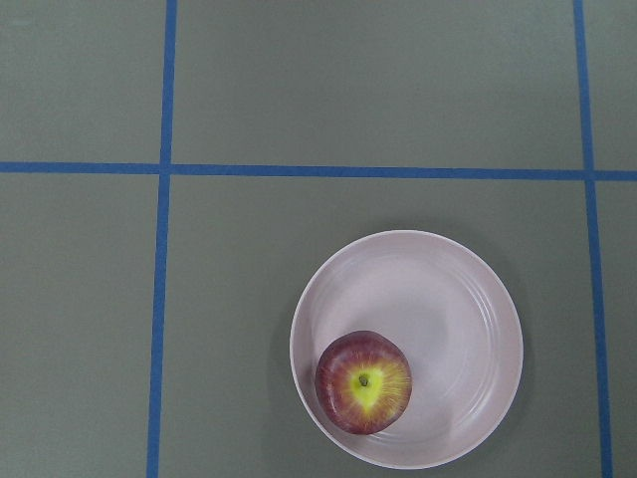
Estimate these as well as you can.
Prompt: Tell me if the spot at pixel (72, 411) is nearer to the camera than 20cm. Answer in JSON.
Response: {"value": false}

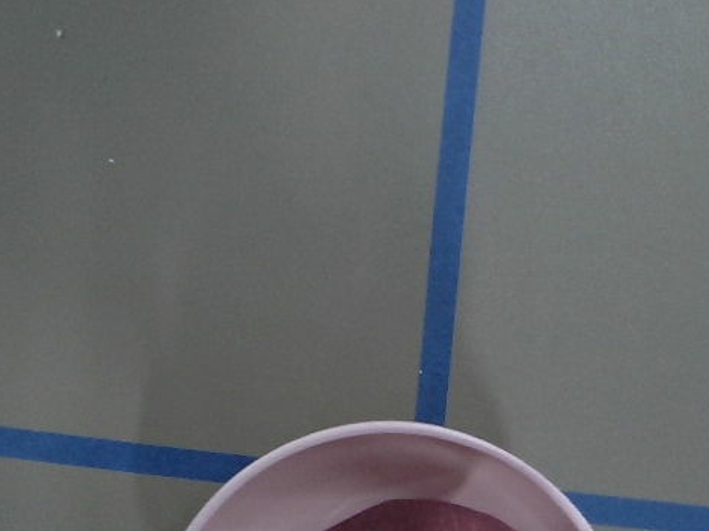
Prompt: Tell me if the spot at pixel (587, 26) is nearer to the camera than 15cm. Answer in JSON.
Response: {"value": false}

